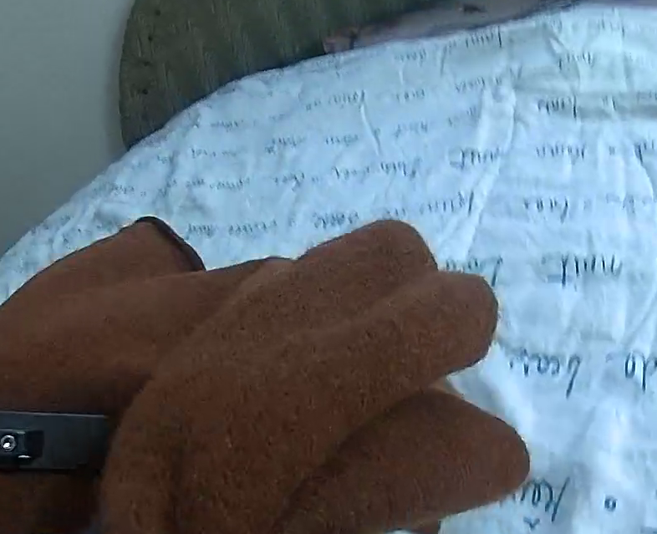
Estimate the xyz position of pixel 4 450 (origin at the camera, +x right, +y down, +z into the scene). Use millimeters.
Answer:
(-70, 39, 119)

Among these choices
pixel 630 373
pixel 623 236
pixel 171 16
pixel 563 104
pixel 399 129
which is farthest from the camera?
pixel 171 16

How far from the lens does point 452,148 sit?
1.515 ft

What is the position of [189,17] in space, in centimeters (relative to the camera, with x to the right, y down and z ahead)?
(-23.7, -47.7, 109.2)

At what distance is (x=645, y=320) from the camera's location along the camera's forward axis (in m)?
0.254

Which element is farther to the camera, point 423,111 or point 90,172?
point 90,172

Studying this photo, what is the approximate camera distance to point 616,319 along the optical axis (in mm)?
263

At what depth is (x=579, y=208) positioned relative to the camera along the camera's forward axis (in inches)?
13.67

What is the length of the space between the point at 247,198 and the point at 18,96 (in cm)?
82.6

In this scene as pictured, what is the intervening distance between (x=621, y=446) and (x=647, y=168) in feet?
0.707

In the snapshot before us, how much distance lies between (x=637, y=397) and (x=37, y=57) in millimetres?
1183

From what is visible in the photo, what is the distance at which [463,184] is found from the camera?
41.6cm

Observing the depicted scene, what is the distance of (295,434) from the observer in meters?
0.081

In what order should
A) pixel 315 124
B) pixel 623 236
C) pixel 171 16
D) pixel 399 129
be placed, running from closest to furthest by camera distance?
pixel 623 236 < pixel 399 129 < pixel 315 124 < pixel 171 16

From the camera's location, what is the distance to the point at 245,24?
1.123 m

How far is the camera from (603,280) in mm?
287

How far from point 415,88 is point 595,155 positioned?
23.4 centimetres

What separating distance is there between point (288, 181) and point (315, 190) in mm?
43

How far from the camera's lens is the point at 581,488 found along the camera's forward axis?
0.200 meters

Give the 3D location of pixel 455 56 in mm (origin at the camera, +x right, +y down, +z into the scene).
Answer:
(132, -208, 588)

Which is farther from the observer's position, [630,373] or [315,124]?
[315,124]

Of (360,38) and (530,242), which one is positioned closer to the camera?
(530,242)

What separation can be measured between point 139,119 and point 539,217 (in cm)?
95.4
